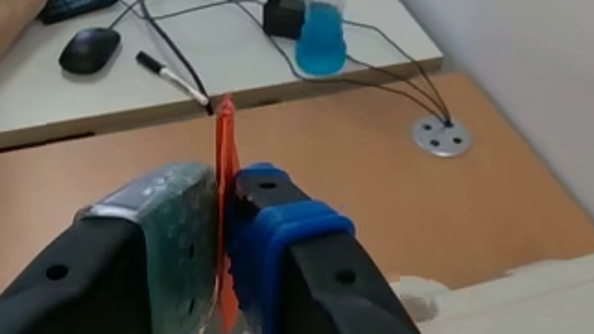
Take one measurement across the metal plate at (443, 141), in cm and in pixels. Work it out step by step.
Actual span ≈ 7.7 cm
Edges: (411, 132), (471, 142)
Apparent span = √((471 − 411)² + (142 − 132)²) = 61 px
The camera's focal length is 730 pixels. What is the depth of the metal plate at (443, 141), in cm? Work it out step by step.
Depth = focal length × actual span ÷ apparent span = 730 × 7.7 ÷ 61 = 92.1 cm
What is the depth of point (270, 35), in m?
1.037
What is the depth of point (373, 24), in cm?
107.0
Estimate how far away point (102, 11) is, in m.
1.065
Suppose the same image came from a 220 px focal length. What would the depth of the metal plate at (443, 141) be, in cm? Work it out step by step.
Depth = focal length × actual span ÷ apparent span = 220 × 7.7 ÷ 61 = 27.8 cm
